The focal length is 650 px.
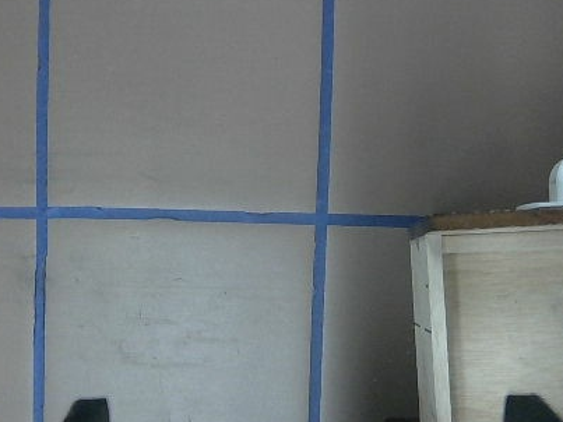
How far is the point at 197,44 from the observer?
548 millimetres

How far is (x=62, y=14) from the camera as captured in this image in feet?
1.817

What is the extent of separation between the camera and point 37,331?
55.2 centimetres

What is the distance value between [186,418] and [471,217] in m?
0.315

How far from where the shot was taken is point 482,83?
1.755 feet

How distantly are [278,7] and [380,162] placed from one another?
0.499 ft

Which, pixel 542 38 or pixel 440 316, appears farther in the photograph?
pixel 542 38

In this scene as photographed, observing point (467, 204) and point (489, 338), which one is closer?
point (489, 338)

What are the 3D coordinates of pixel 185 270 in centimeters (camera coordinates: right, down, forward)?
(-8.1, 5.0, 54.6)

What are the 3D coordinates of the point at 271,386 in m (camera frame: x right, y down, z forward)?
(-0.008, 0.147, 0.540)

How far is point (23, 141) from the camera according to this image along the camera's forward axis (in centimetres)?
55.5

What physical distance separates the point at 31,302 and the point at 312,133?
280 millimetres

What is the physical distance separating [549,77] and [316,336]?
0.915ft

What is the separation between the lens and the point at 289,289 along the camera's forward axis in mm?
541

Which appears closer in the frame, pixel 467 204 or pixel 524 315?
pixel 524 315

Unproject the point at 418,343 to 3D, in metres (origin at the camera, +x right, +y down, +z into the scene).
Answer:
(0.090, 0.087, 0.428)

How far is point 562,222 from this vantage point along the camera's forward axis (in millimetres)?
352

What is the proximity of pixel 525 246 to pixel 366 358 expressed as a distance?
17.6cm

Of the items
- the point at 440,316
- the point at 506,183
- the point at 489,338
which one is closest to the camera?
the point at 440,316

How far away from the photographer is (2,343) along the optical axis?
554 millimetres

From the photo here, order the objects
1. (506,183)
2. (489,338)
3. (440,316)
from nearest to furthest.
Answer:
(440,316) < (489,338) < (506,183)

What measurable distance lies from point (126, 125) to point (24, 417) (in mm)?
268

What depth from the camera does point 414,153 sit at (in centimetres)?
53.7
